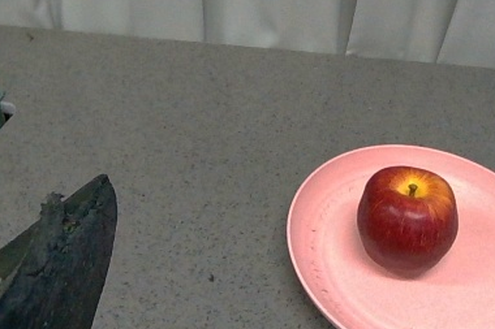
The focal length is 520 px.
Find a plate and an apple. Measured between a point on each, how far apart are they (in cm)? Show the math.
Plate: pixel (493, 307), depth ≈ 39.5 cm
Apple: pixel (408, 220), depth ≈ 37.5 cm
Gap across the image ≈ 10.1 cm
Depth gap = 39.5 - 37.5 = 2.0 cm
Straight-line distance = √(gap across the image² + depth gap²) = √(10.1² + 2.0²) = 10.3 cm
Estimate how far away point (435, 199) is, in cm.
38.3
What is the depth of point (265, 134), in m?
0.573
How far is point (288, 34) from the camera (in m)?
0.728
